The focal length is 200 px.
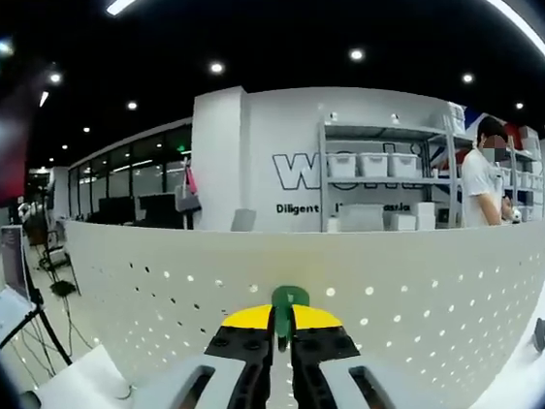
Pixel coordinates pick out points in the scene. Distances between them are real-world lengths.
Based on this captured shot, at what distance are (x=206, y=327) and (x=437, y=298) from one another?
0.184 meters

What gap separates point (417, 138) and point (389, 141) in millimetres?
390

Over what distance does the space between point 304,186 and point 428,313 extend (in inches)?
97.83

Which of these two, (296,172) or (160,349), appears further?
(296,172)

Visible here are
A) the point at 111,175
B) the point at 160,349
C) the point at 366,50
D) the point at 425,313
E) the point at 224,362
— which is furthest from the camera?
the point at 111,175

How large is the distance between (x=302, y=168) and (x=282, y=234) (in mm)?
2493

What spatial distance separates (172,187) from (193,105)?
1494mm

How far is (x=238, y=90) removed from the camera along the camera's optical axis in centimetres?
238.2

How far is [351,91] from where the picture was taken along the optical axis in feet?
7.758

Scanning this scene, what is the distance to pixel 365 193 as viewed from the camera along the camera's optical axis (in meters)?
2.370

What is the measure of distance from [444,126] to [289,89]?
2067 mm

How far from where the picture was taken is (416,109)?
2.172m

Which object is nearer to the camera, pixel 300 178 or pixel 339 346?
pixel 339 346

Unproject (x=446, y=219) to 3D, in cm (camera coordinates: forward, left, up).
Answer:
(193.1, -223.2, -17.3)

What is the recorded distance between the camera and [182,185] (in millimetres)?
2423

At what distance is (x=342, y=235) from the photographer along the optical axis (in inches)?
4.51

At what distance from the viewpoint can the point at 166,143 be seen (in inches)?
130.94

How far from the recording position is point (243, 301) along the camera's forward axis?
132 millimetres

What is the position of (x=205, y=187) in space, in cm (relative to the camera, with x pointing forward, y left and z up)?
(249.4, 85.2, 21.7)

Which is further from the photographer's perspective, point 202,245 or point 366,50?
point 366,50

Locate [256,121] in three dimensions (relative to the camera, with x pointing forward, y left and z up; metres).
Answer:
(2.626, 0.224, 1.128)

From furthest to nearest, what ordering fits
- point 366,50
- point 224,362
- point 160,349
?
point 366,50
point 160,349
point 224,362

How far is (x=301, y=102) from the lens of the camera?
2.504 meters
